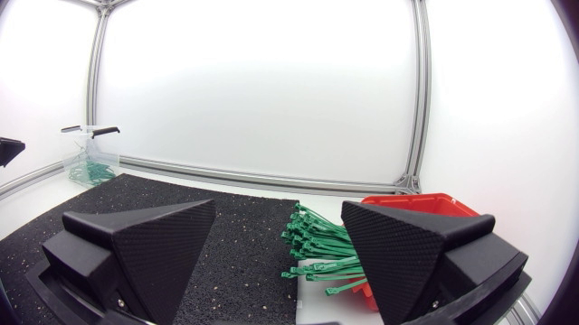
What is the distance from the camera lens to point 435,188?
46.2cm

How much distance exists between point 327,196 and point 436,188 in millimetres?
334

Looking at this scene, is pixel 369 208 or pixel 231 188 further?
pixel 231 188

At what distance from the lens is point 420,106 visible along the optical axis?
1.729 ft

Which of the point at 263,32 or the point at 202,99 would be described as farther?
the point at 202,99

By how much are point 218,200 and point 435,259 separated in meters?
0.498

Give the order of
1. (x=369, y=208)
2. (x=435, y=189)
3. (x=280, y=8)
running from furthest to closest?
(x=280, y=8), (x=435, y=189), (x=369, y=208)

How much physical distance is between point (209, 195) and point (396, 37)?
752 millimetres

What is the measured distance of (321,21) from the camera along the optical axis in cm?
53.9

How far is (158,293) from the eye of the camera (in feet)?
0.160

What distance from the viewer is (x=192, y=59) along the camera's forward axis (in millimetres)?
597

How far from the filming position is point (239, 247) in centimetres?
32.1

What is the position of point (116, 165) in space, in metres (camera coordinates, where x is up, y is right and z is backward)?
(-0.045, -0.556, -0.530)

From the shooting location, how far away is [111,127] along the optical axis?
18.60 inches

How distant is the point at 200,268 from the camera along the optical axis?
0.256 m

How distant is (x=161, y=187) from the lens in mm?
510

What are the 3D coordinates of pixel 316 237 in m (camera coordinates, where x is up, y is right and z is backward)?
(-0.110, 0.045, -0.245)

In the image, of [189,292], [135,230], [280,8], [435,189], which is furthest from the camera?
[280,8]

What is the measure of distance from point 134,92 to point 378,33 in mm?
912

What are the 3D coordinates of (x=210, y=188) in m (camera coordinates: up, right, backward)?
(-0.109, -0.213, -0.590)

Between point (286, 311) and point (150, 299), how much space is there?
0.222 meters

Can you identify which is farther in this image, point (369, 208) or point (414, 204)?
point (414, 204)

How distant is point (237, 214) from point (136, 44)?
0.773 metres
